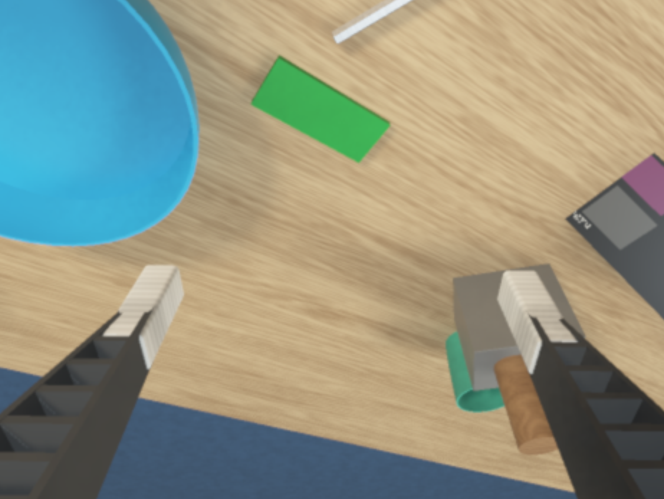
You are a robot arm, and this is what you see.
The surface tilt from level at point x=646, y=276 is 39°.
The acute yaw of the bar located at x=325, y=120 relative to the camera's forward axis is 55°.
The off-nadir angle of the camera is 46°.
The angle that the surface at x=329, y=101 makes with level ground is 1°.
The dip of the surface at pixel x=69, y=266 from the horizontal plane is 0°.
